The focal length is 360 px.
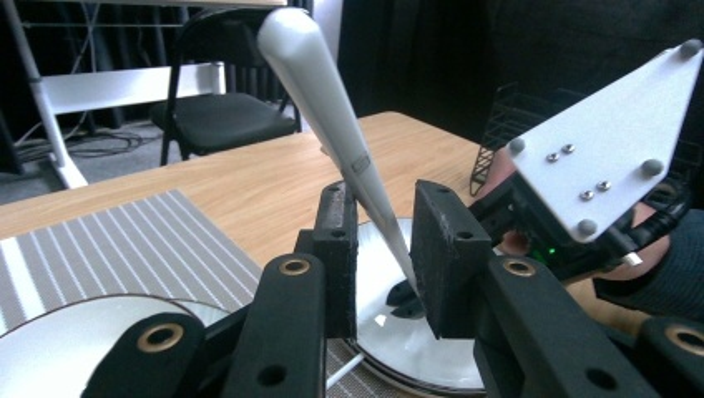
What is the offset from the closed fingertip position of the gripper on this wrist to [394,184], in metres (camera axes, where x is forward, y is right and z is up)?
(0.391, 0.049, 0.028)

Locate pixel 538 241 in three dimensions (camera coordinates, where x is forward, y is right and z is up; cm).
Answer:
(19.8, 10.3, -2.3)

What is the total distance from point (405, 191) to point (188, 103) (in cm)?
99.3

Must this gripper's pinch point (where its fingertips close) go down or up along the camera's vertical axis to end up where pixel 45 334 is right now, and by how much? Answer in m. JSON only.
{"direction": "down", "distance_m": 0.063}

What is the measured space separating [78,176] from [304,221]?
1532 millimetres

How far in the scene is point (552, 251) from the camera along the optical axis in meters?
0.193

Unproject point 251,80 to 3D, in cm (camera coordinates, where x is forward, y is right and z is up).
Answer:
(231.7, -64.8, 77.0)

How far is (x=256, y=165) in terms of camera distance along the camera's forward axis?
50.9 cm

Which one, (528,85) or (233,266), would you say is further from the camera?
(528,85)

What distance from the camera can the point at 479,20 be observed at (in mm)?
1381

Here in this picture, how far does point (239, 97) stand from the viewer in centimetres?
131.6

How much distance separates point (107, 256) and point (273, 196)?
0.596ft

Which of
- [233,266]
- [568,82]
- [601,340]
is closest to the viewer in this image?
[601,340]

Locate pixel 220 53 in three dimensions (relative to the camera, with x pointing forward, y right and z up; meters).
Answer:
(0.914, -0.337, 0.372)

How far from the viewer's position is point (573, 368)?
0.046 m

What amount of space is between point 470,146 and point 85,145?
1918 mm

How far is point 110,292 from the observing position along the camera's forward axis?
0.294 meters

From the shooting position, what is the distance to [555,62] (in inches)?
48.88

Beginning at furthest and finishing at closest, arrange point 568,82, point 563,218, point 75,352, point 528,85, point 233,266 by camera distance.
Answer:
point 528,85 → point 568,82 → point 233,266 → point 75,352 → point 563,218

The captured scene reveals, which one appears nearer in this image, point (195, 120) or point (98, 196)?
point (98, 196)

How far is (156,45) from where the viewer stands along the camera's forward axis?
181.5 cm

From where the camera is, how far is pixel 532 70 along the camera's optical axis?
130.0cm

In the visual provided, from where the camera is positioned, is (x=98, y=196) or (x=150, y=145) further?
(x=150, y=145)

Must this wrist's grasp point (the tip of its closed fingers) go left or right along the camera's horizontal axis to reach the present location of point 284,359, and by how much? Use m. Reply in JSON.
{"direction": "left", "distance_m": 0.019}

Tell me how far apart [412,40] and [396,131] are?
1111 mm

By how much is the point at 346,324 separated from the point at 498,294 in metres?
0.034

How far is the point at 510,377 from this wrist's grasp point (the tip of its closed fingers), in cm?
5.9
